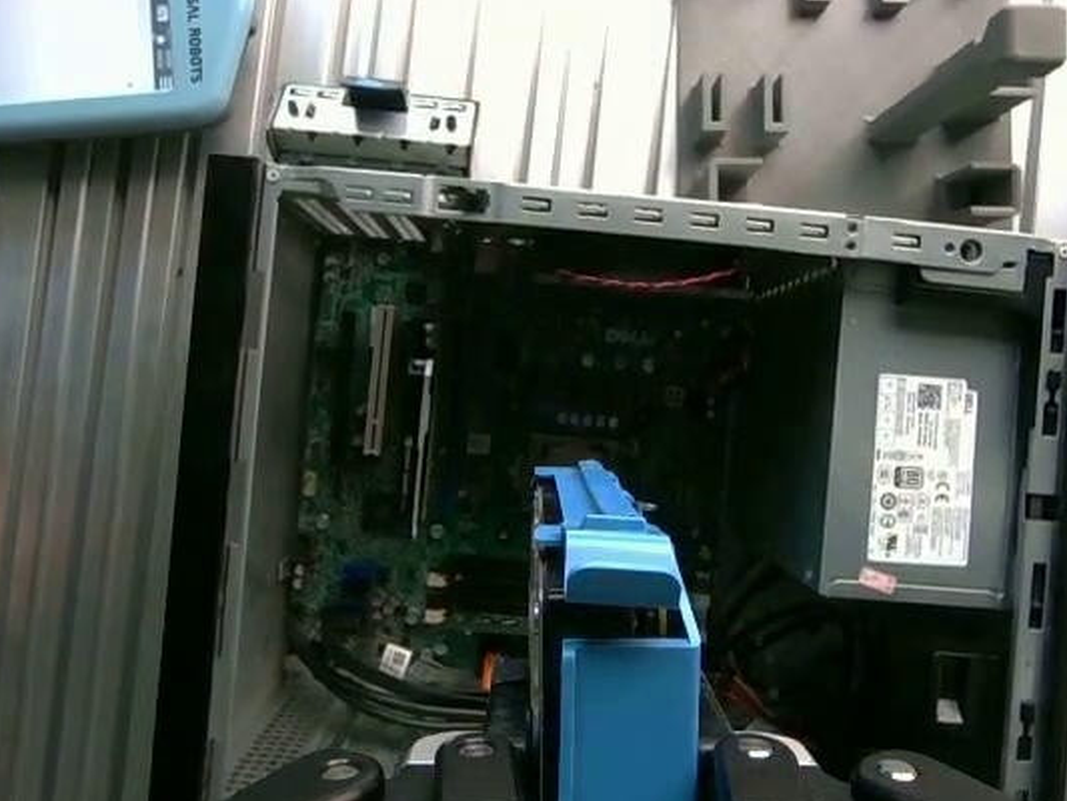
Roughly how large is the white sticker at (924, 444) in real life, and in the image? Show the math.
Actual span: about 7.8 cm
Edge pixels: (917, 564), (929, 376)
Span in the image = sqrt((929 - 917)^2 + (564 - 376)^2) = 188 px
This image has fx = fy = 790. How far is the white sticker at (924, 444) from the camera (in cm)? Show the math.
Distance = focal length * actual span / span in the image = 790 * 7.8 / 188 = 32.8 cm
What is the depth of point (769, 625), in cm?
46.4
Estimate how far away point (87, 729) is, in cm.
46.6
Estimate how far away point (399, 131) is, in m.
0.35
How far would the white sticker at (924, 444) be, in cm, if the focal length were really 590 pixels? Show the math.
Distance = focal length * actual span / span in the image = 590 * 7.8 / 188 = 24.5 cm
